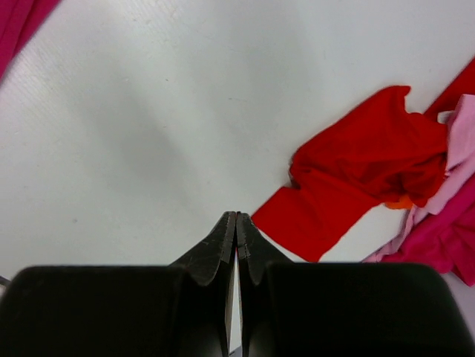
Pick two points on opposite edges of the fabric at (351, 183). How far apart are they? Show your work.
Real size ≈ 25.6 cm
Endpoints: (273, 238), (437, 123)
Size in pixels = √((437 - 273)² + (238 - 123)²) = 200 px
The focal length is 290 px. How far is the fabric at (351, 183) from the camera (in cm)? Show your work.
Distance from the camera = focal length × real size / size in pixels = 290 × 25.6 / 200 = 37.1 cm
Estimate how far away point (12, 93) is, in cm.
22.2
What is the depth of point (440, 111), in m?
0.383
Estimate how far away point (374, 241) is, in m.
0.501
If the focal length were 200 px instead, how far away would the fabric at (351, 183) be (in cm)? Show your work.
Distance from the camera = focal length × real size / size in pixels = 200 × 25.6 / 200 = 25.6 cm
